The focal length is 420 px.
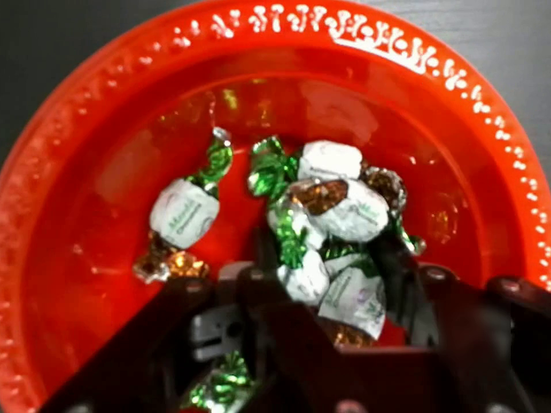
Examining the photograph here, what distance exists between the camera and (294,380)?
0.255ft

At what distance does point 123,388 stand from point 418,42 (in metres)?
0.117

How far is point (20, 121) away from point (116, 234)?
6.0 cm

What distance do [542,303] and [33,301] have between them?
13.9 cm

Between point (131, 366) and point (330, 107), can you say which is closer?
point (131, 366)

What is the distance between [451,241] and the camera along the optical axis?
0.522ft

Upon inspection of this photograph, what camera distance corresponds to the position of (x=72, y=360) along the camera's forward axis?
0.129 m

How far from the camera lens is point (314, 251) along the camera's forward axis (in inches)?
5.84

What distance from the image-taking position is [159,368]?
3.58 inches

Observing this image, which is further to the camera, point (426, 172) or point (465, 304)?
point (426, 172)

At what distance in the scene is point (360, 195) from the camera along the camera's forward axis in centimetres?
14.5

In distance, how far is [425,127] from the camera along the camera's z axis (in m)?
0.139

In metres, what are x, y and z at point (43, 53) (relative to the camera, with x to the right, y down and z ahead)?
(-0.087, -0.058, 0.151)

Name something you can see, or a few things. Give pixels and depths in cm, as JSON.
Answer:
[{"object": "red bowl", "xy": [39, 154], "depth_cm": 10.5}]

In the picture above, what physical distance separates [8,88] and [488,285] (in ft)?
0.576

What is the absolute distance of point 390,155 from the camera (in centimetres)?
15.3

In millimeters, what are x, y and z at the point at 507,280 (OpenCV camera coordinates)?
(65, 21, 125)

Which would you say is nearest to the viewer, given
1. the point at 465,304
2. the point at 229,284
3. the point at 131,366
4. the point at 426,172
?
the point at 131,366
